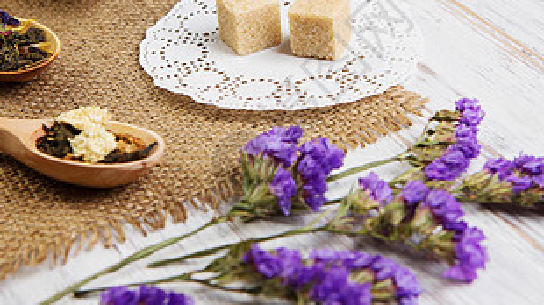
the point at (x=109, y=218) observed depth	15.3 inches
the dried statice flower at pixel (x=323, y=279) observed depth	13.9 inches
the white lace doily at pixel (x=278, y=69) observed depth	17.4 inches
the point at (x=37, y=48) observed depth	17.8 inches
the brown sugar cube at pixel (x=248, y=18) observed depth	17.4 inches
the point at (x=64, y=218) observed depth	15.3 inches
